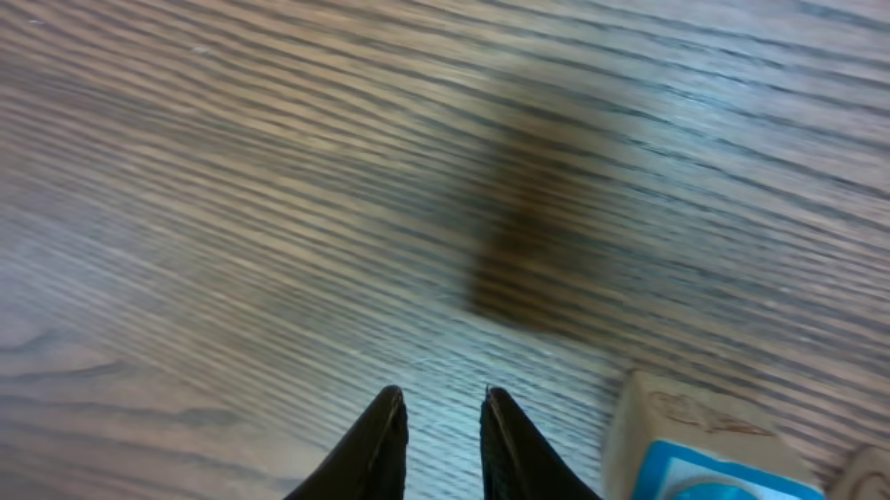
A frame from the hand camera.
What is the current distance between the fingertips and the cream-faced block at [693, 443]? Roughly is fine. ~5 cm
